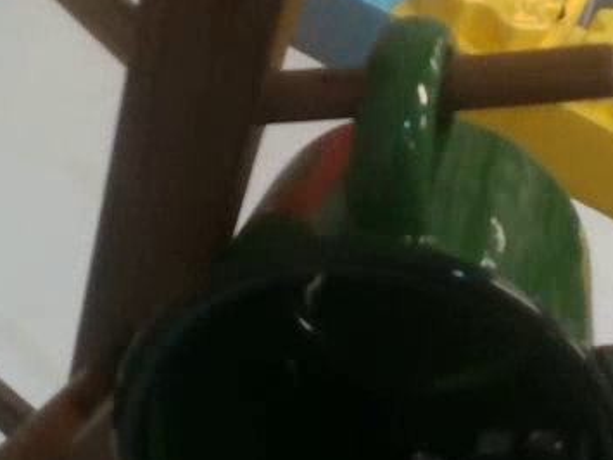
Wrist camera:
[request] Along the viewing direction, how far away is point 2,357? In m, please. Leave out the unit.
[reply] 0.455
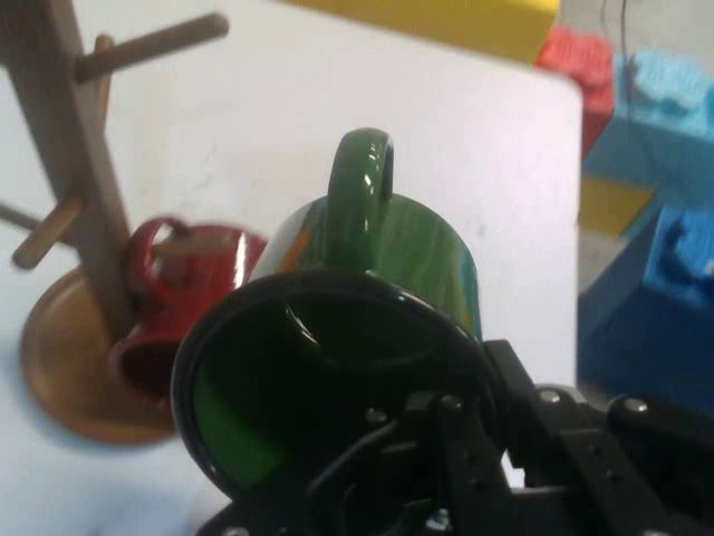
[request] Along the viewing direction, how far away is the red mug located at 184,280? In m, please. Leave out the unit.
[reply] 0.337
